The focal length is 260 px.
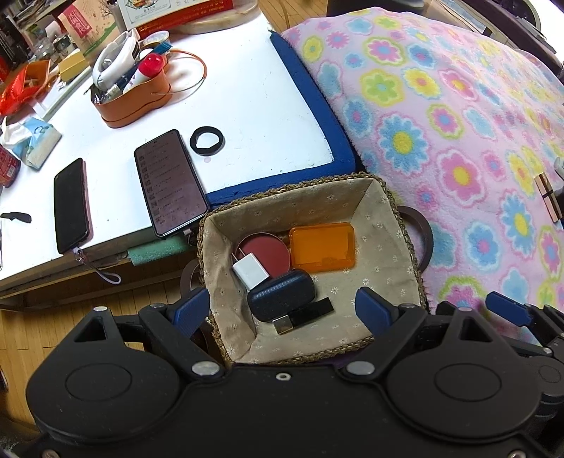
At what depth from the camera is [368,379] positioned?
54 millimetres

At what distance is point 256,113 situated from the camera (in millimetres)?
376

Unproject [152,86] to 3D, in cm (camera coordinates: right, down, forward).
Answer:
(-21.3, -23.1, 34.0)

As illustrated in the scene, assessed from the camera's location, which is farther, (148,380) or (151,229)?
(151,229)

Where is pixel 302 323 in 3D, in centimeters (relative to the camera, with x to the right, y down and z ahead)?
(2.4, 12.2, 32.9)

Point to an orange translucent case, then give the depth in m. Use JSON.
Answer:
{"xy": [323, 247], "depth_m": 0.357}

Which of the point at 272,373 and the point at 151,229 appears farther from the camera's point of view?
the point at 151,229

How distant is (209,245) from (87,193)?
241 millimetres

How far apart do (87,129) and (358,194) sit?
0.500 m

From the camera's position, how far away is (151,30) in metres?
0.401

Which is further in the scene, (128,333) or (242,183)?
(242,183)

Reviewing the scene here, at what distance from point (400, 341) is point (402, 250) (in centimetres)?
24.1

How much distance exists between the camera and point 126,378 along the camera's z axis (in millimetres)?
50

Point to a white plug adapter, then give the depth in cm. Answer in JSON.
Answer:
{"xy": [250, 268], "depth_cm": 33.3}

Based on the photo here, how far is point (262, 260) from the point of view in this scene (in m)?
0.349

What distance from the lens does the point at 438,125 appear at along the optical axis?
0.273 m

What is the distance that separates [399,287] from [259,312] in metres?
0.177

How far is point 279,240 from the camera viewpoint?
1.141 feet

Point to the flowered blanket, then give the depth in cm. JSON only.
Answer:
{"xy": [440, 105], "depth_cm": 27.9}

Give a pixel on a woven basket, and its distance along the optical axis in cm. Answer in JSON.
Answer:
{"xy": [393, 226], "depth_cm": 29.7}

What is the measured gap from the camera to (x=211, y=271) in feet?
0.942

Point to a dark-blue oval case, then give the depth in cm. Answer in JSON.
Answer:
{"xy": [280, 293], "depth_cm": 32.0}

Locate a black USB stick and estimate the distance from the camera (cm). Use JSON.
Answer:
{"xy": [303, 315], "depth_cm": 33.0}
